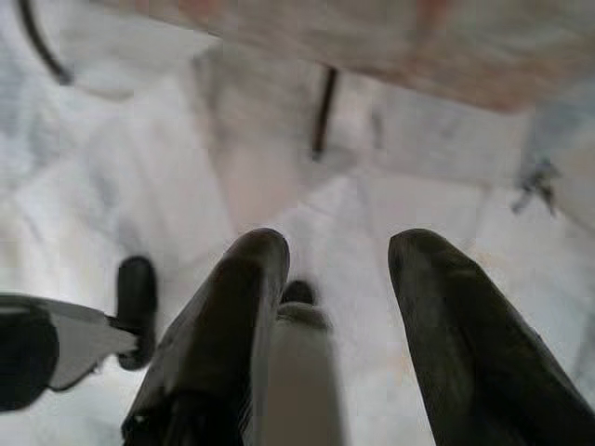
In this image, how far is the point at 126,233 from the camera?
0.664 meters

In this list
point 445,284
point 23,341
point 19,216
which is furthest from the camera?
point 19,216

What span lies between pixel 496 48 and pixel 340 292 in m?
0.456

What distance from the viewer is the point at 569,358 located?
708 mm

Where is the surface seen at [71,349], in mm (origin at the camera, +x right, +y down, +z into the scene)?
(-237, 135, 385)

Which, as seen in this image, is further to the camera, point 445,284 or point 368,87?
point 368,87

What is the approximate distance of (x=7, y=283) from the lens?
658 mm

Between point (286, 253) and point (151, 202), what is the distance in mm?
621

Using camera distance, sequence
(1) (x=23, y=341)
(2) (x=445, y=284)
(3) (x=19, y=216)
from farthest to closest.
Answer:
(3) (x=19, y=216) > (1) (x=23, y=341) > (2) (x=445, y=284)

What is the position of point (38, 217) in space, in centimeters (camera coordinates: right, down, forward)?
(-46.4, -0.3, 65.9)

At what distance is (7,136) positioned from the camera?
654mm

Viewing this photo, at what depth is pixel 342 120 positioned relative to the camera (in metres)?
0.679

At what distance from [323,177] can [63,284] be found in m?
0.502

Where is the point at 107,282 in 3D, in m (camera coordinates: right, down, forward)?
(-0.344, 0.112, 0.664)

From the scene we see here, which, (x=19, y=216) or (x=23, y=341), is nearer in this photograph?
(x=23, y=341)

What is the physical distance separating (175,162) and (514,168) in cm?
63.0

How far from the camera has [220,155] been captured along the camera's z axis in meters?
0.670

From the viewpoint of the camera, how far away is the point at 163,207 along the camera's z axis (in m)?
0.666

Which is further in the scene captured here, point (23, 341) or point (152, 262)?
point (152, 262)

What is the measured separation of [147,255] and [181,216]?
0.305ft

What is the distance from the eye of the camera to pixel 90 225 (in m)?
0.662

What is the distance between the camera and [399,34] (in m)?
0.354

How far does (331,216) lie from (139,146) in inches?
14.40
